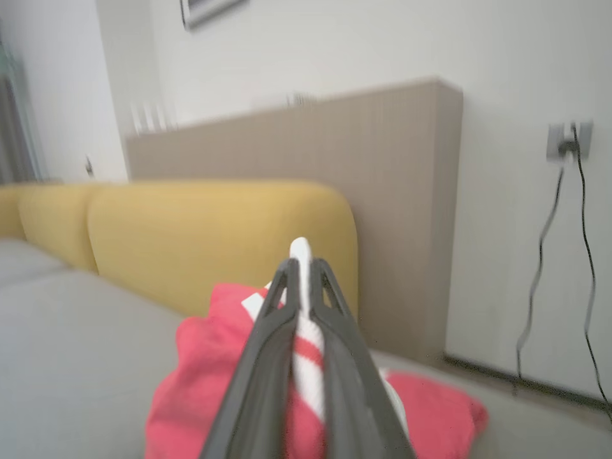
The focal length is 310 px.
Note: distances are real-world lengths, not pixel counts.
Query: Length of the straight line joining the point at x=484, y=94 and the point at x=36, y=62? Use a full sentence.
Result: The real-world distance between the point at x=484, y=94 and the point at x=36, y=62 is approximately 2.74 metres.
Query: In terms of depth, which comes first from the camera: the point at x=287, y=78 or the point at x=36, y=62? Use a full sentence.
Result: Comparing how far the point at x=287, y=78 and the point at x=36, y=62 are from the camera, the nearer is the point at x=287, y=78.
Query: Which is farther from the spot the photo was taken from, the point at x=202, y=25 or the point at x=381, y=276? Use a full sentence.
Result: Of the point at x=202, y=25 and the point at x=381, y=276, the one farther from the camera is the point at x=202, y=25.
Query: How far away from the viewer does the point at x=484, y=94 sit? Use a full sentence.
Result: From the viewpoint of this photo, the point at x=484, y=94 is 0.84 metres away.
